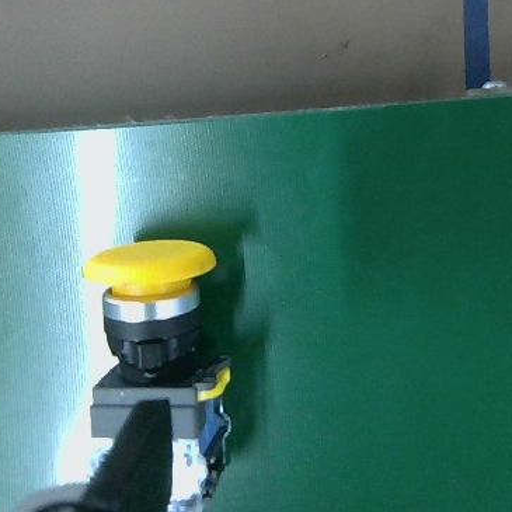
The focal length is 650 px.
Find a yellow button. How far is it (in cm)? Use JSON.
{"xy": [155, 268], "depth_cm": 19.6}
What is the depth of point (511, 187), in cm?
20.7
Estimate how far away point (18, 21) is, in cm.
29.2
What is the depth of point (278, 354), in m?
0.22
